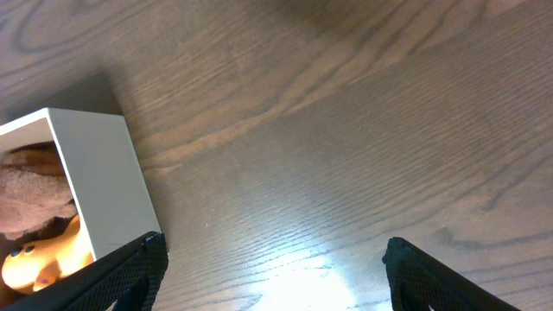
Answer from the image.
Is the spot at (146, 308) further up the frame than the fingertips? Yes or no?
No.
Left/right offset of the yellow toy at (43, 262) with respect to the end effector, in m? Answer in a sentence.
Relative to the jaws, the side-to-side position of the yellow toy at (43, 262) is 0.254m to the left.
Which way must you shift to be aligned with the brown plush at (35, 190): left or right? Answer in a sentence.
To reach the brown plush at (35, 190), the hand has to go left.
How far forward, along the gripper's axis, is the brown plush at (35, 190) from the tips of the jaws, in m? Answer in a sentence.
In the gripper's forward direction, the gap from the tips to the brown plush at (35, 190) measures 0.188m.
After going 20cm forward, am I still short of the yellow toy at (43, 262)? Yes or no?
no
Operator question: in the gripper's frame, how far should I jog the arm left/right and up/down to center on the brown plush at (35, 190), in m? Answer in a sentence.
To center the brown plush at (35, 190) on the tool axis, the gripper moves 0.264m to the left and 0.092m down.
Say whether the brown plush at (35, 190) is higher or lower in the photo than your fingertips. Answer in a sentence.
In the photo, the brown plush at (35, 190) appears higher than the fingertips.
